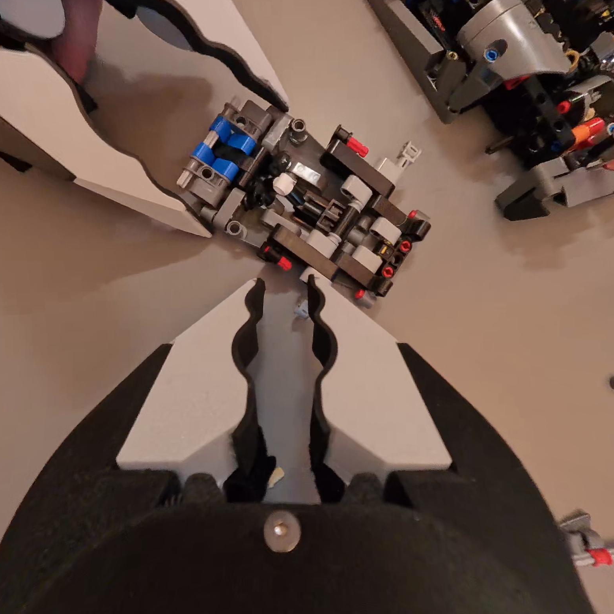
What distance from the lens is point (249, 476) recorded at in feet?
0.517

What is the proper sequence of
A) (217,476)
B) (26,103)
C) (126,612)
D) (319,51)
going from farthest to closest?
(319,51) → (26,103) → (217,476) → (126,612)

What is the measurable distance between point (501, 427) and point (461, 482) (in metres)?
0.133

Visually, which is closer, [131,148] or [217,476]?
[217,476]

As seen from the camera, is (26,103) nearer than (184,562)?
No

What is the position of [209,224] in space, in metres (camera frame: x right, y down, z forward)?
(-0.054, -0.046, 0.172)

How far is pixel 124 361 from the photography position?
0.163m

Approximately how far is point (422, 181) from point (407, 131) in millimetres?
32

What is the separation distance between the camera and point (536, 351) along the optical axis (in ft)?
0.584

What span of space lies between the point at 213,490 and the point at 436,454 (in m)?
0.044

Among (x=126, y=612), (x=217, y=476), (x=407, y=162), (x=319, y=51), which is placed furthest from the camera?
(x=319, y=51)

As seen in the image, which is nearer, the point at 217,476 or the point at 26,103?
the point at 217,476

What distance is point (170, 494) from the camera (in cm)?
5.8

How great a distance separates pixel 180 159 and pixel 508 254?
193mm

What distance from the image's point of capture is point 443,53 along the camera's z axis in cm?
18.3

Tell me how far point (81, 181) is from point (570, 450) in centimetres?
26.3

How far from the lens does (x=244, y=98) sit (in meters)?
0.187

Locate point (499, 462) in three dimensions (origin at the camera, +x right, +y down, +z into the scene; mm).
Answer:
(38, 31, 66)

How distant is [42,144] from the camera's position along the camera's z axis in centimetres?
11.3

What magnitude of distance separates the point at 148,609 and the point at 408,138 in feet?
0.721

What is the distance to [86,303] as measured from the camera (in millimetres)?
165

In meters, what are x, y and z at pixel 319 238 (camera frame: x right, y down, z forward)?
(0.005, -0.034, 0.158)

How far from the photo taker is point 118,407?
0.230ft
